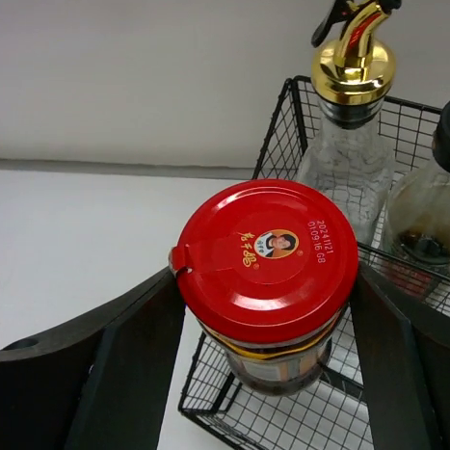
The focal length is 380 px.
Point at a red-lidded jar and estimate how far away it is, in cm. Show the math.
Position in the image: (264, 256)
Edge pixels: (203, 328), (351, 230)
Size in pixels = √((351 − 203)² + (328 − 230)²) = 178 px
Actual size ≈ 6.1 cm
Distance from the camera = focal length × actual size / size in pixels = 380 × 6.1 / 178 = 13.0 cm
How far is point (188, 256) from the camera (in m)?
0.132
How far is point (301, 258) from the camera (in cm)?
13.1
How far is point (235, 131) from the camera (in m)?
0.469
